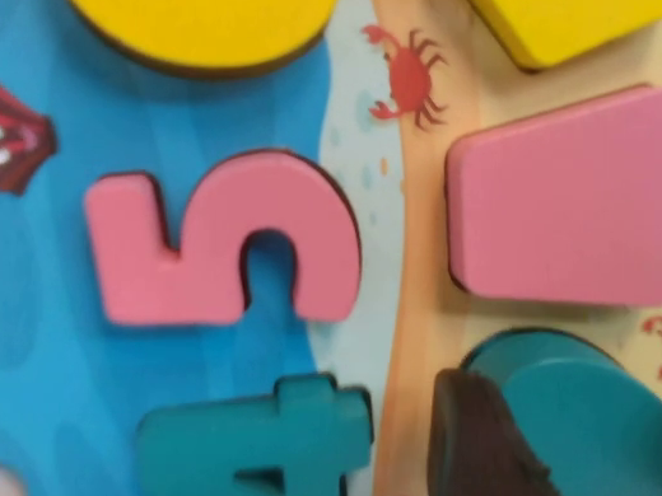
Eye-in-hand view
Q1. I want to know how far the teal-green heart @ (595, 433) is from the camera.
A1. 11.5 cm

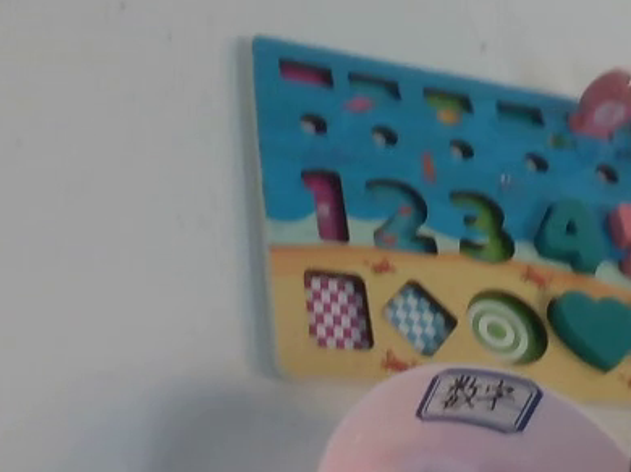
Q2. I want to know how far the board @ (280, 139) is from the camera.
A2. 41.4 cm

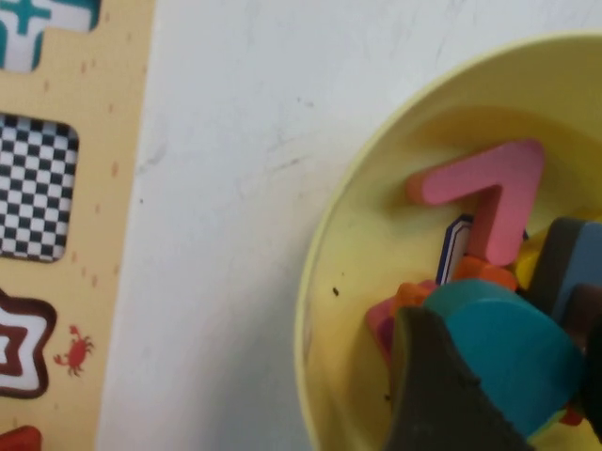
Q3. I want to know how far the teal-green heart @ (499, 343) is from the camera.
A3. 11.1 cm

